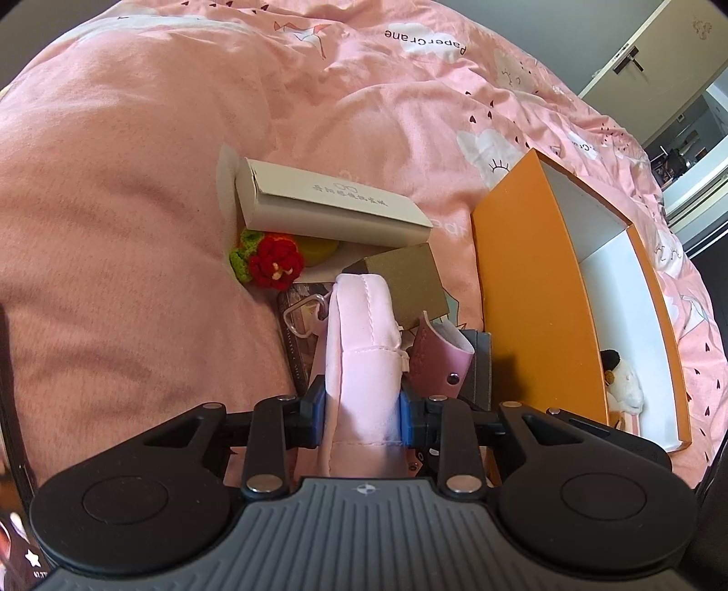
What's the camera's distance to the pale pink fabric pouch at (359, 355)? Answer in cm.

12.7 cm

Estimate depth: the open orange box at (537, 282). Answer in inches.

10.0 in

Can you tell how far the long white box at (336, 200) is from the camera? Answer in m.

0.226 m

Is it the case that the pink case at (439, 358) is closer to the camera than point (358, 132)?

Yep

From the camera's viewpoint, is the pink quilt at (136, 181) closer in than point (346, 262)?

Yep

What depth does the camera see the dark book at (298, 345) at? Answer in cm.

21.7 cm

